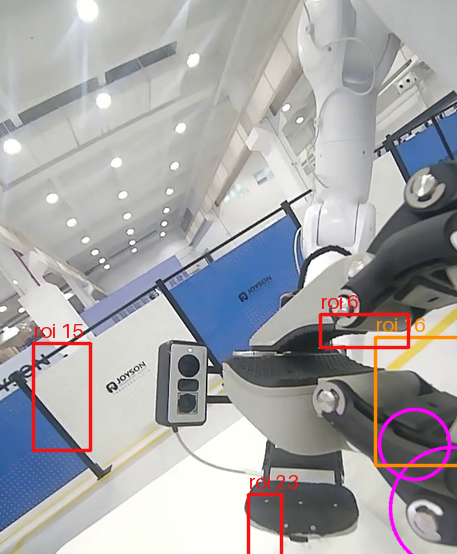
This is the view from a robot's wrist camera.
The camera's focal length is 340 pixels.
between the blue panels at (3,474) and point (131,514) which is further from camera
The blue panels at (3,474).
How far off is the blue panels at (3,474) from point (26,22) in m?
6.74 meters.
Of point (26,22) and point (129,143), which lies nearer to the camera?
Point (26,22).
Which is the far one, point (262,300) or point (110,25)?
Point (110,25).
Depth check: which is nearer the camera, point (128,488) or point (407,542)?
Point (407,542).
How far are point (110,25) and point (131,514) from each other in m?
8.21 meters.
